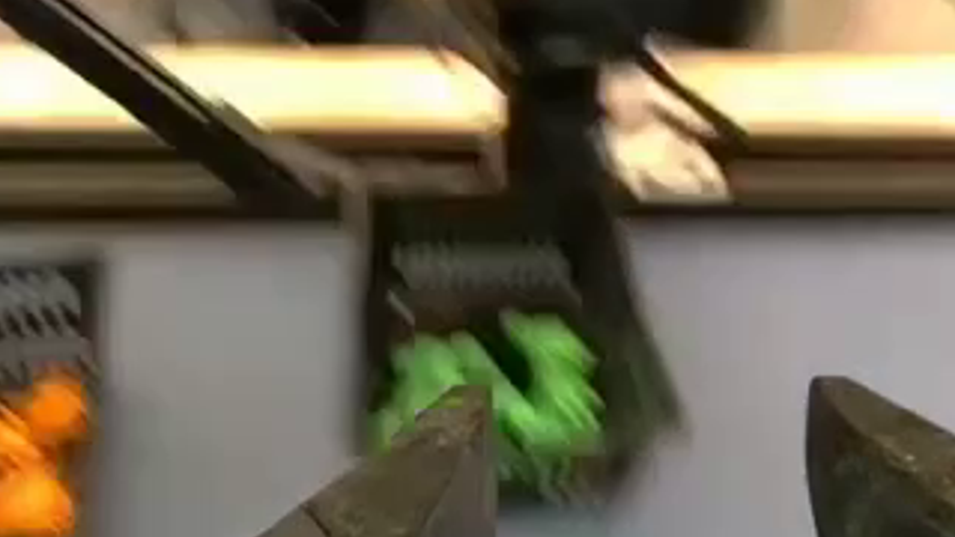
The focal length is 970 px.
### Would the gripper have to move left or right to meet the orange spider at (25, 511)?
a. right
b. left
b

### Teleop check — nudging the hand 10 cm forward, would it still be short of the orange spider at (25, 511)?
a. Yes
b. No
a

